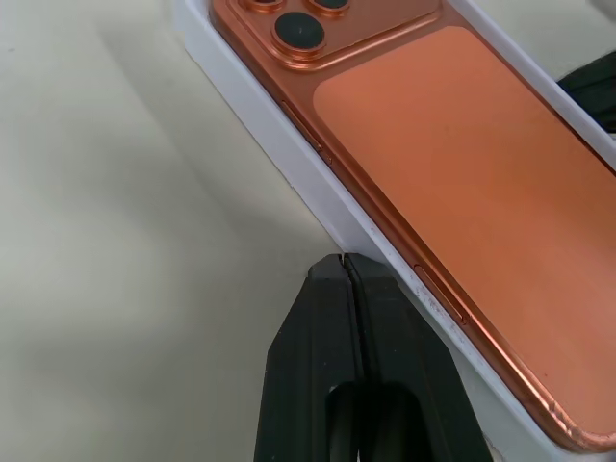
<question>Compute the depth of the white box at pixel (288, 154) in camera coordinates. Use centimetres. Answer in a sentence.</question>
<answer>The white box at pixel (288, 154) lies at roughly 10.0 cm from the camera.</answer>
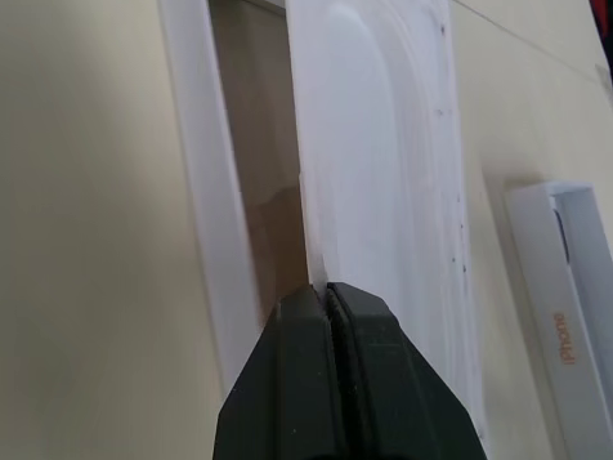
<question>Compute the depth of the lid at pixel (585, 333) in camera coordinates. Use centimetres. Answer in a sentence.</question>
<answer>The lid at pixel (585, 333) lies at roughly 29.5 cm from the camera.</answer>
